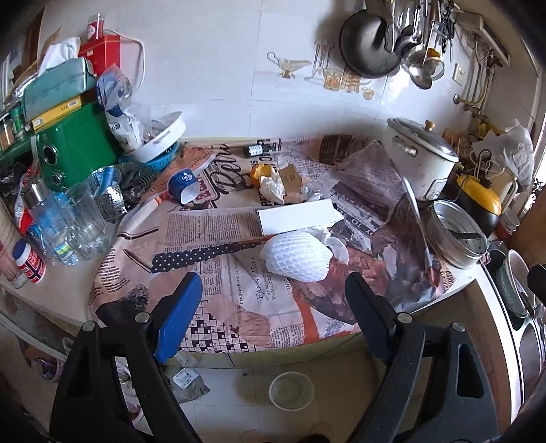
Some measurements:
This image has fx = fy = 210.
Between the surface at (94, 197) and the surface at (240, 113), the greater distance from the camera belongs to the surface at (240, 113).
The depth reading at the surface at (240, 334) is 25 cm.
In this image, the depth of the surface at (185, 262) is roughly 33 cm.
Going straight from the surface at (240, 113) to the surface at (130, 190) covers 38 cm.
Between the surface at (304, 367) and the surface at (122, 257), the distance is 88 cm.
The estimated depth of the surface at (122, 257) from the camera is 30 cm.
